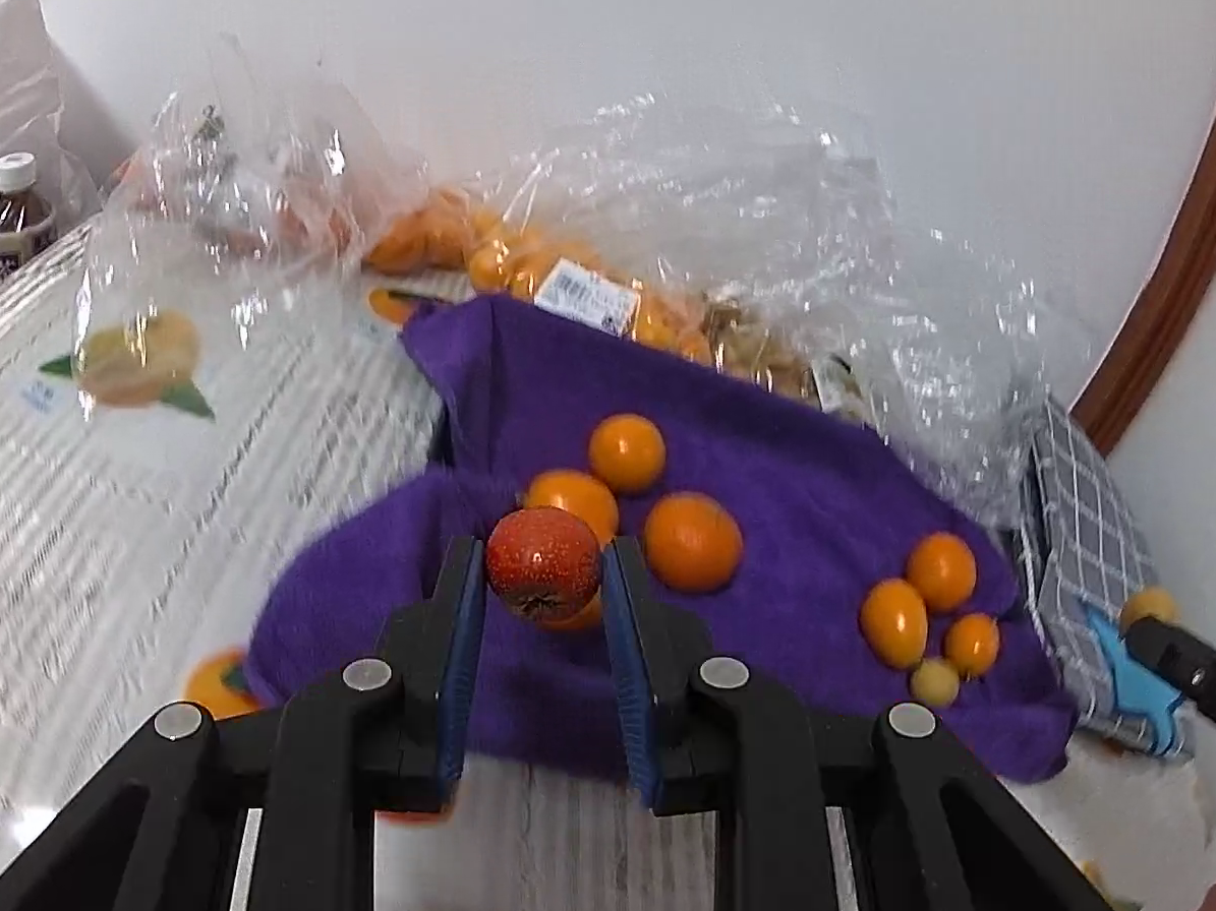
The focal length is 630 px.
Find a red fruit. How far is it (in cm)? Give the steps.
Position in the image: (542, 568)
Edges: (542, 507), (542, 621)
Size in pixels = 621 - 507 = 114 px
True size ~ 2.4 cm
Distance = focal length * true size / size in pixels = 630 * 2.4 / 114 = 13.3 cm
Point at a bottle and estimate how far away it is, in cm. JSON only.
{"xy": [17, 229], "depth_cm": 27.8}
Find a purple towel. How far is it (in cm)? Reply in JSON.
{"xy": [831, 513], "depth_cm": 32.8}
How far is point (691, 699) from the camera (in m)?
0.07
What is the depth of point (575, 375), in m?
0.32
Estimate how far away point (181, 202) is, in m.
0.26
